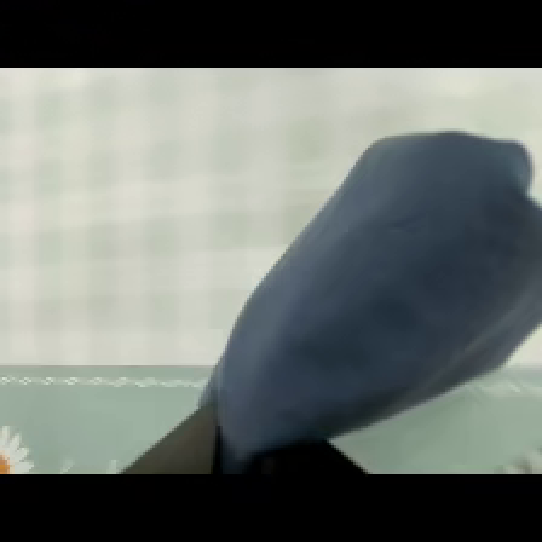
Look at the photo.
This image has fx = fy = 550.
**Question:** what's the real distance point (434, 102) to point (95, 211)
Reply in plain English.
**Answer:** Looks like 36.7 cm.

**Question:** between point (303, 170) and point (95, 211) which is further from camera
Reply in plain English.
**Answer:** Point (95, 211) is deeper.

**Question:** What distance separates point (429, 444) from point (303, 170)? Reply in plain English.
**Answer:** Estimated: 27.7 cm.

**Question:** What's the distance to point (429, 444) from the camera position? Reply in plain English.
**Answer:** Roughly 49.9 cm.

